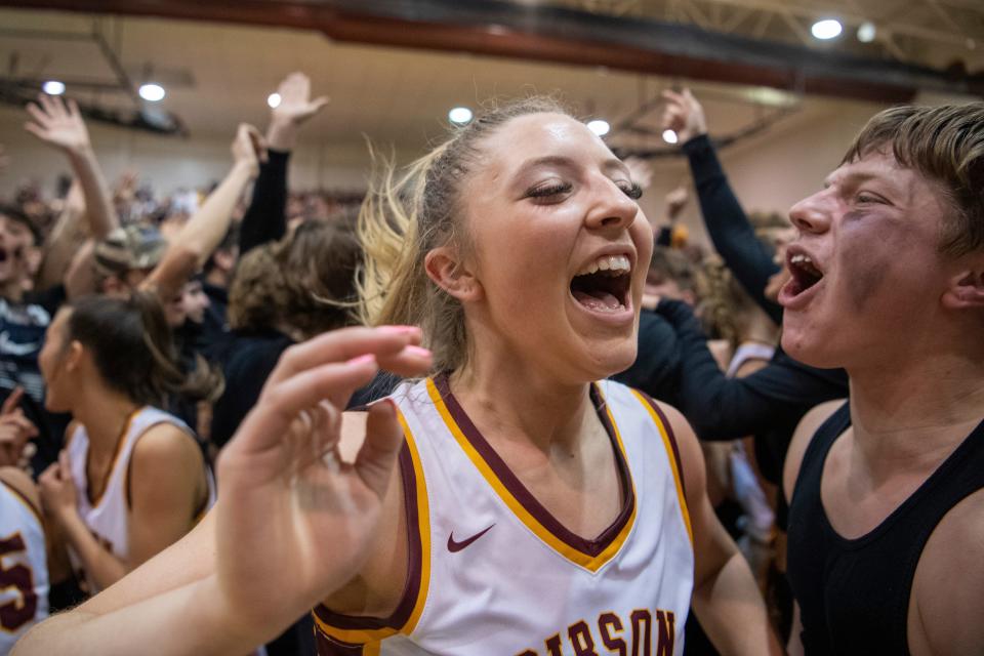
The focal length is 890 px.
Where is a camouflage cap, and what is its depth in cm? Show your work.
Location: (129, 250)
Edges: (95, 260), (166, 241)
Span in the image = √((166 - 95)² + (260 - 241)²) = 73 px
Actual span ≈ 21.0 cm
Distance from the camera = focal length · actual span / span in the image = 890 · 21.0 / 73 = 256.0 cm
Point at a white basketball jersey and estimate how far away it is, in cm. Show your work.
Location: (115, 486)
Edges: (80, 582), (148, 406)
Span in the image = √((148 - 80)² + (582 - 406)²) = 189 px
Actual span ≈ 38.3 cm
Distance from the camera = focal length · actual span / span in the image = 890 · 38.3 / 189 = 180.4 cm
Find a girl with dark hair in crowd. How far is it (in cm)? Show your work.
Location: (119, 438)
Edges: (115, 298), (123, 575)
Span in the image = √((123 - 115)² + (575 - 298)²) = 277 px
Actual span ≈ 58.4 cm
Distance from the camera = focal length · actual span / span in the image = 890 · 58.4 / 277 = 187.6 cm
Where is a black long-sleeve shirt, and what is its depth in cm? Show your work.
Location: (700, 369)
Edges: (700, 135), (774, 480)
Span in the image = √((774 - 700)² + (480 - 135)²) = 353 px
Actual span ≈ 72.3 cm
Distance from the camera = focal length · actual span / span in the image = 890 · 72.3 / 353 = 182.3 cm
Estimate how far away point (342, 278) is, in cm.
196.7
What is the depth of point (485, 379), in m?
1.34
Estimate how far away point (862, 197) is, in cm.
135.5
